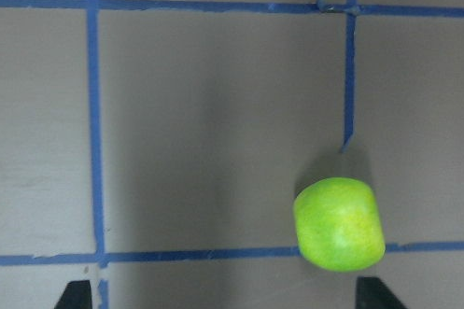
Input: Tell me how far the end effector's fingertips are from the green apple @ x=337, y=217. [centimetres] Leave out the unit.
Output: 23.6
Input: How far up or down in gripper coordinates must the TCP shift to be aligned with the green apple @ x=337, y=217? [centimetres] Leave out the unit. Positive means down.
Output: 3.7
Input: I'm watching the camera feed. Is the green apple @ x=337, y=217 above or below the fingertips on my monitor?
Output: above
